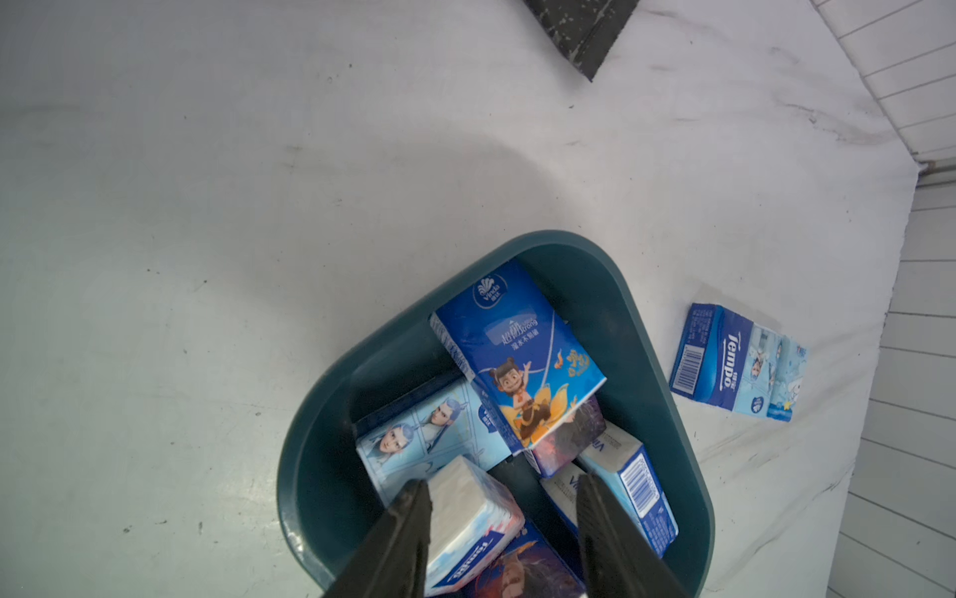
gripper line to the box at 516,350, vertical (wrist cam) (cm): 0.2 up
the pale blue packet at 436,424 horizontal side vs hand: left
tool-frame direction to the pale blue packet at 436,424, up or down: down
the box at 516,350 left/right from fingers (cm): 1.0 right
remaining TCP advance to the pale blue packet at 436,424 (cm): 5.7
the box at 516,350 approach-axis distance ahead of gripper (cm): 6.2
